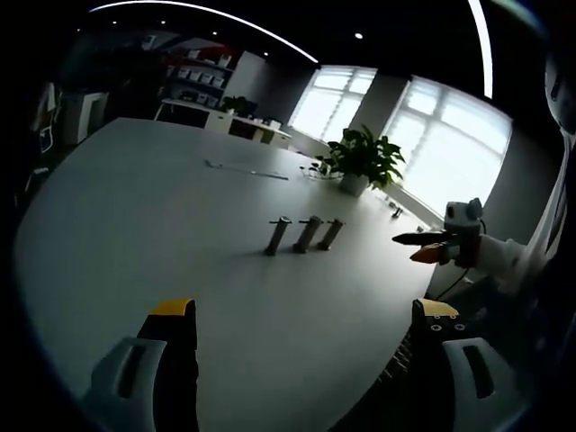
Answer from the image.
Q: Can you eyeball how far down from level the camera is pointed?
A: about 25°
